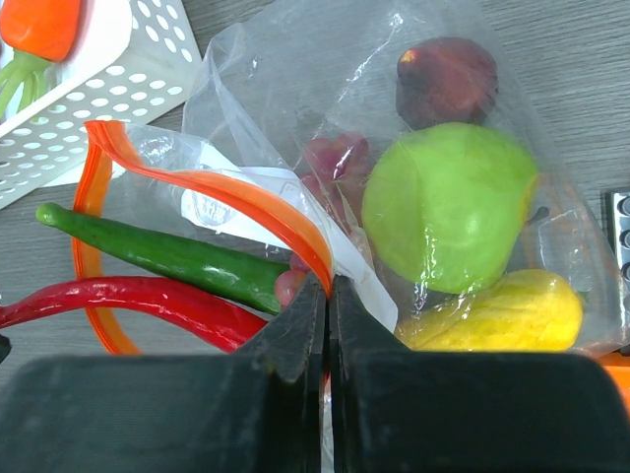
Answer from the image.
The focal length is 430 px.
the spot at x=532, y=51 z-depth: 9 inches
nearer to lens (the spot at x=194, y=45 / the spot at x=605, y=223): the spot at x=605, y=223
the spot at x=271, y=139 camera depth: 11 inches
depth margin the spot at x=42, y=258 over the spot at x=246, y=303: 8 inches
